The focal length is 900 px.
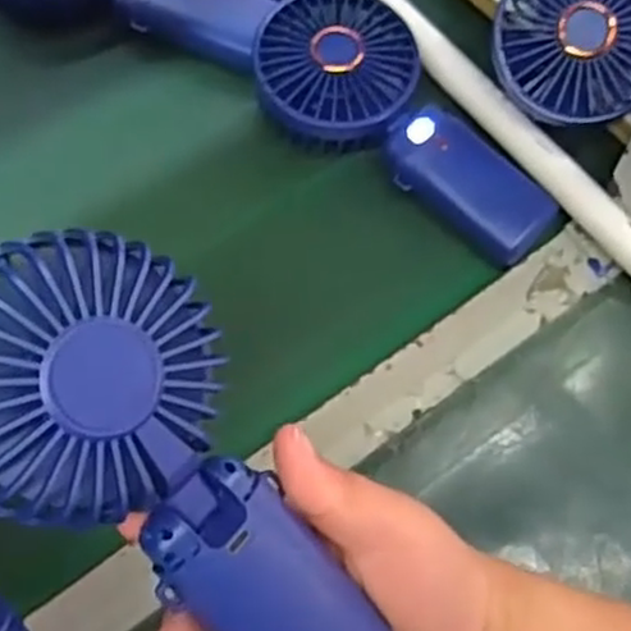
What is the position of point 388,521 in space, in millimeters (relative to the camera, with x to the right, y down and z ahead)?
(25, 70, 303)

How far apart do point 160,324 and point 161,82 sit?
0.29m

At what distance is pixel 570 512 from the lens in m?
0.40

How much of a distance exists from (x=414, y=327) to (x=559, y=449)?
0.10 metres

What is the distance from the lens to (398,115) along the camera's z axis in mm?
462

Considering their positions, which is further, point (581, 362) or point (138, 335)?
point (581, 362)

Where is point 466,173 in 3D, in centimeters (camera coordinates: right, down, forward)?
(7.9, -7.4, 45.9)

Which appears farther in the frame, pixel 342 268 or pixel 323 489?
pixel 342 268

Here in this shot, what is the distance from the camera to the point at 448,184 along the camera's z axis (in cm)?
45.8

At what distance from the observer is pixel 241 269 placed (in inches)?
18.50

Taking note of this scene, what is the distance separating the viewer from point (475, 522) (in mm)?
387

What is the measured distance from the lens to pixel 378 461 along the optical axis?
0.40 m

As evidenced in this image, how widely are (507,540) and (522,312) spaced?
0.12m

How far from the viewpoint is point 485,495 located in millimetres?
394

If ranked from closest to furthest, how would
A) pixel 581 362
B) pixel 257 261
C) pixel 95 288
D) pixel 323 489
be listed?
pixel 95 288
pixel 323 489
pixel 581 362
pixel 257 261

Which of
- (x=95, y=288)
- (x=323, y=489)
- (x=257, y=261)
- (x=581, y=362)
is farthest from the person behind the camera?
(x=257, y=261)

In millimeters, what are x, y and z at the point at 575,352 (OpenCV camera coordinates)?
(126, 18, 427)

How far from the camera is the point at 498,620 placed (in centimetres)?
32.3

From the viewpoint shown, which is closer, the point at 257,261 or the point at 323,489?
the point at 323,489

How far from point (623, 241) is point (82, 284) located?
0.948ft

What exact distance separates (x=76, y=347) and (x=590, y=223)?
29.1 cm

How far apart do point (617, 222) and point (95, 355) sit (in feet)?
0.94

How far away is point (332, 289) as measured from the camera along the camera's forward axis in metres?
0.46
